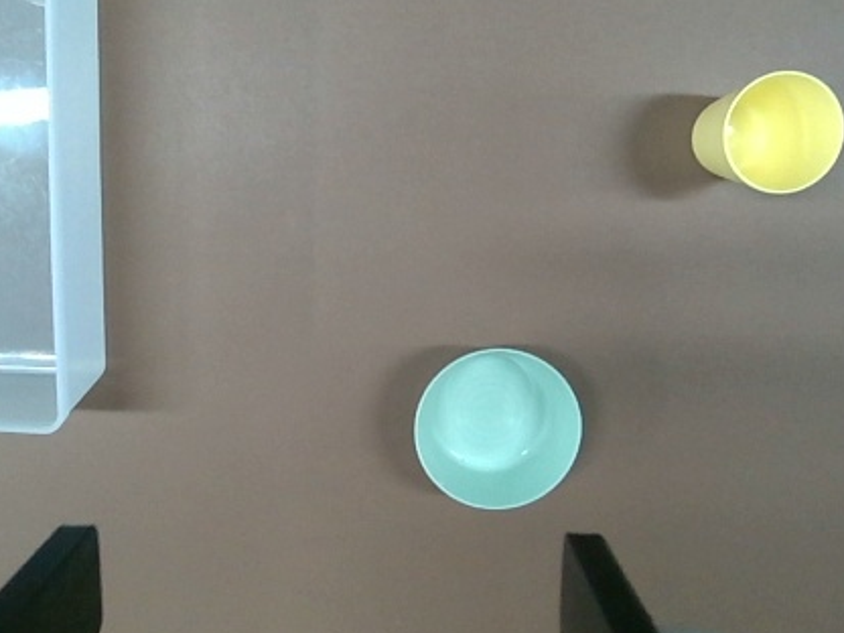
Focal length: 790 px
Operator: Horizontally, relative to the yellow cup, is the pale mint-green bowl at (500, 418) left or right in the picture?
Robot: left
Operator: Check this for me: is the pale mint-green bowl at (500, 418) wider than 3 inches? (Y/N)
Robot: Y.
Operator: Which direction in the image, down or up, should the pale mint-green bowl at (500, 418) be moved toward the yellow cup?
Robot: up
